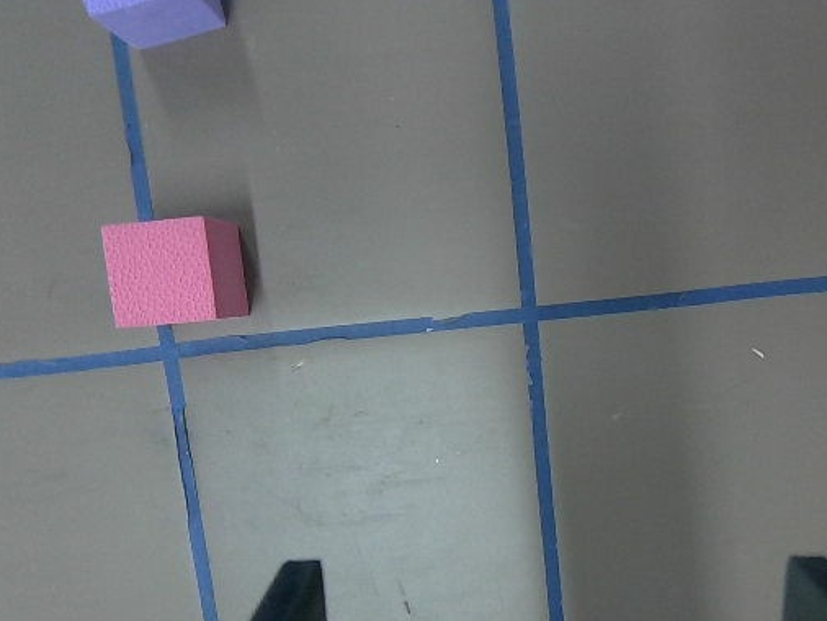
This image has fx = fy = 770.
In the camera view, is neither 'the gripper is left of the pinkish-red block seen at (175, 270)' nor 'the pinkish-red block seen at (175, 270) is right of the gripper' false?

no

If the gripper must move toward the purple block seen at (146, 22), should it shift left or right in the camera image?

left

If you had to point to where the pinkish-red block seen at (175, 270) is, would you point left or right of centre?

left

To find the purple block seen at (146, 22) in a copy of this photo flipped top-to-bottom, should you look on the left or right?

left

